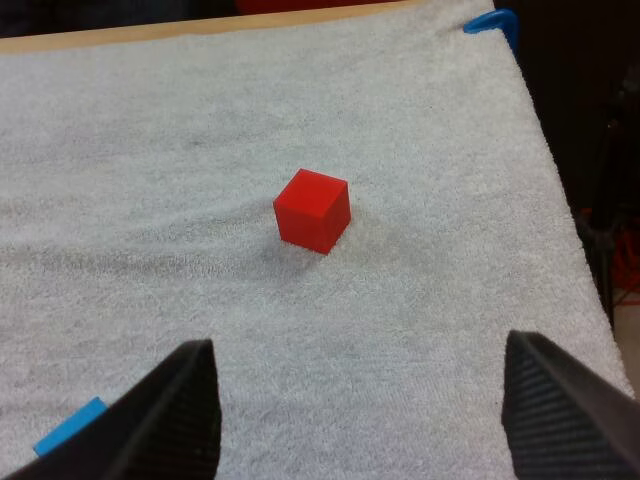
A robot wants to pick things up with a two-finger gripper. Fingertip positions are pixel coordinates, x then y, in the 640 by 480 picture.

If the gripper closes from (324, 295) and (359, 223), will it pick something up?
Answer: No

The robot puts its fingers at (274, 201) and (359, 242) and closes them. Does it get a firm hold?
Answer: Yes

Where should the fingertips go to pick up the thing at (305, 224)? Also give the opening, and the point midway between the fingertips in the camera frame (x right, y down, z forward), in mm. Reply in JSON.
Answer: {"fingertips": [[313, 260], [354, 196]], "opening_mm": 69, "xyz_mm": [6, -17, 441]}

